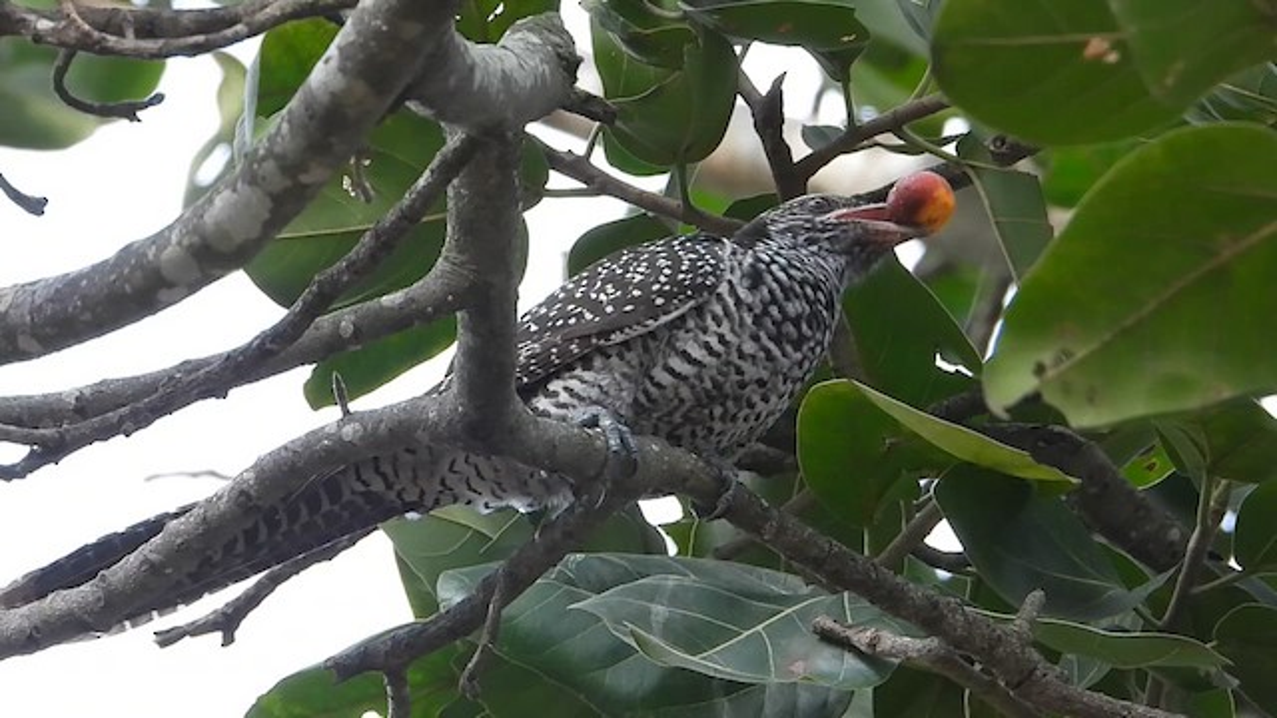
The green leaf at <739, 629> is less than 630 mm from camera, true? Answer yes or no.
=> No.
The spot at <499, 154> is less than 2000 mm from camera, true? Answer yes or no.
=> Yes.
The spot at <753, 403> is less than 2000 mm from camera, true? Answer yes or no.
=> Yes.
